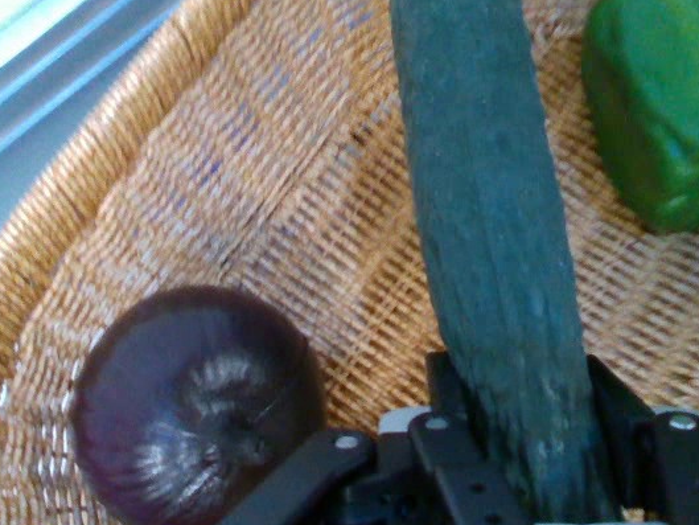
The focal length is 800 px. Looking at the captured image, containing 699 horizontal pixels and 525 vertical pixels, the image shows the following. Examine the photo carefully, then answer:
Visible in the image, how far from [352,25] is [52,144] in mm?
143

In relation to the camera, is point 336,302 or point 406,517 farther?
point 336,302

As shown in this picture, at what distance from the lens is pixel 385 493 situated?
0.428ft

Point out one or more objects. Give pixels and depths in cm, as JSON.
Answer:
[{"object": "pepper", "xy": [694, 83], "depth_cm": 25.5}, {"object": "cucumber", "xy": [488, 209], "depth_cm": 16.2}, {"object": "purple onion", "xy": [192, 407], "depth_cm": 23.5}]

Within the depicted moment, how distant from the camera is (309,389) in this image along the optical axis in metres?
0.253

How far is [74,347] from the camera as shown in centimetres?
29.0

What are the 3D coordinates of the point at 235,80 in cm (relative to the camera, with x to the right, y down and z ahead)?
(-4.3, -6.9, 30.3)

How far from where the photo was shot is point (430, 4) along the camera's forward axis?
0.583 feet

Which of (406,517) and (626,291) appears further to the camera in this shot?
(626,291)

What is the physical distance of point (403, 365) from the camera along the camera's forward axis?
30.1cm

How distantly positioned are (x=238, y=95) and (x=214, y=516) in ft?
0.507

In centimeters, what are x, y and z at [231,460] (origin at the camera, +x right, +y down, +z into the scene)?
(-3.4, 5.8, 23.3)

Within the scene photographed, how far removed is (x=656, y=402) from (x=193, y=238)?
0.183 meters

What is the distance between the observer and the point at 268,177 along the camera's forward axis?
1.049ft

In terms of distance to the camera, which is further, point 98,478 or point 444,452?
point 98,478

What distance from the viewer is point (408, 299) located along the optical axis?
308 mm

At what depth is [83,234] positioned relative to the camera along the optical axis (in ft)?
0.918

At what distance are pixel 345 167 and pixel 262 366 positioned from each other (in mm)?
111
